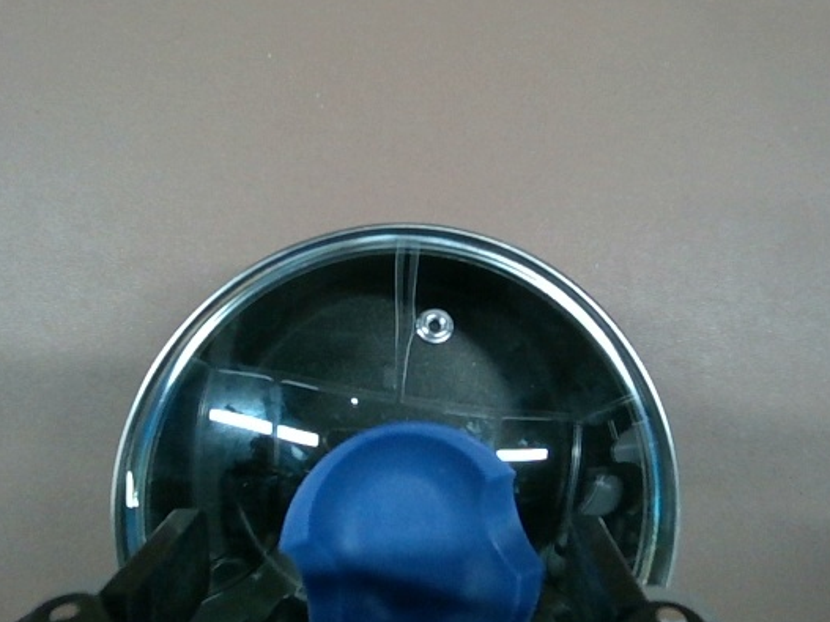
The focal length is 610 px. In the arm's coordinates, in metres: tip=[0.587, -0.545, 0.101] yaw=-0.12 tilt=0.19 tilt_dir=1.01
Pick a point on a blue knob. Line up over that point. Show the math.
Blue knob: pixel (410, 540)
Where the gripper would land: (388, 549)
Gap right in the image ≈ 0.005 m
Gap up in the image ≈ 0.011 m
Image right, in the arm's axes = (cos(yaw), sin(yaw)) = (cos(-0.12), sin(-0.12)) = (0.993, -0.120)
Image up, in the arm's axes = (-sin(yaw), cos(yaw)) = (0.120, 0.993)
Move = gap right × image right + gap up × image up = 0.005 × (0.993, -0.120) + 0.011 × (0.120, 0.993) = (0.006, 0.010) m
New position = tip + move = (0.587, -0.545) + (0.006, 0.010) = (0.593, -0.535) m
Length of the move = √(0.006² + 0.010²) = 0.012 m
Lined up before moving (within 0.02 m)? 0.012 < 0.02, so yes
